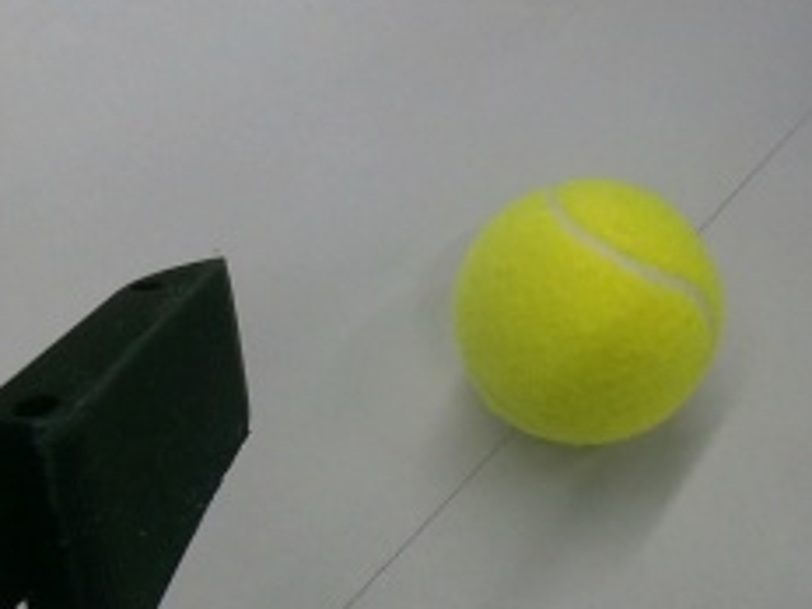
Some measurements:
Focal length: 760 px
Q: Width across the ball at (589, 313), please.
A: Close to 6.1 centimetres.
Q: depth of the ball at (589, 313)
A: Estimated at 16.3 centimetres.
